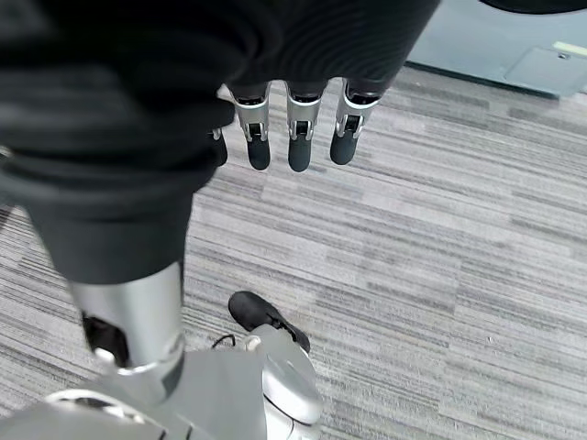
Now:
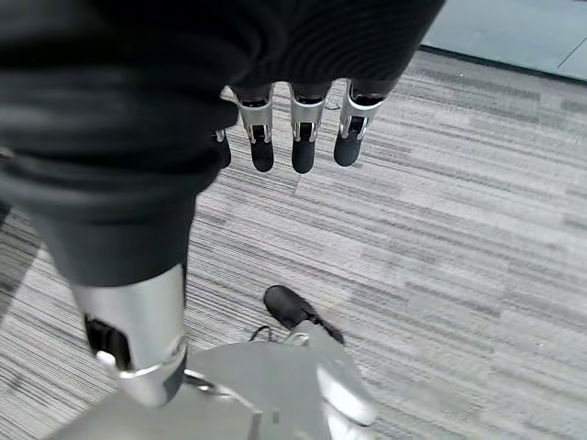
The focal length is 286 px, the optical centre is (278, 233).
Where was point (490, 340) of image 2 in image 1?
[445, 335]
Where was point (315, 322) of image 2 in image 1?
[278, 326]
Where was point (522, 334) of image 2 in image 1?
[474, 328]
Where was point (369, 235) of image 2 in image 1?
[333, 237]
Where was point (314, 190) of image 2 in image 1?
[279, 194]
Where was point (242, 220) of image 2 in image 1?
[206, 226]
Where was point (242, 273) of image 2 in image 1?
[206, 280]
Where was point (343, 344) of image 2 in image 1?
[307, 346]
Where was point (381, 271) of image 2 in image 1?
[344, 273]
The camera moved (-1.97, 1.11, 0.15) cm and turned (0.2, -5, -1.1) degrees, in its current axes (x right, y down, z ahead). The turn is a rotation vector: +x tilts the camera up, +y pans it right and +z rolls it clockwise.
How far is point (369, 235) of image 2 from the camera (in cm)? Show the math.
In image 1: (333, 237)
Lens distortion: small
Without the rotation = (333, 237) rotated by (-0.2, 5, 1.1) degrees = (359, 239)
Shift in x = 359 - 369 = -10 px
Pixels from centre = 359 - 278 = 81 px
Depth = (focal length · move right - pixels from centre · move ahead) / shift = (286 · (-1.97) - 81 · 0.15) / (-10) = (-563.42 - 12.15) / (-10) = -575.57 / (-10) = 57.6 cm
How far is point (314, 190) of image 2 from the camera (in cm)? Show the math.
In image 1: (279, 194)
Lens distortion: small
Without the rotation = (279, 194) rotated by (-0.2, 5, 1.1) degrees = (305, 195)
Shift in x = 305 - 314 = -9 px, too small to triangulate
Depth by eye ≈ 62.5 cm
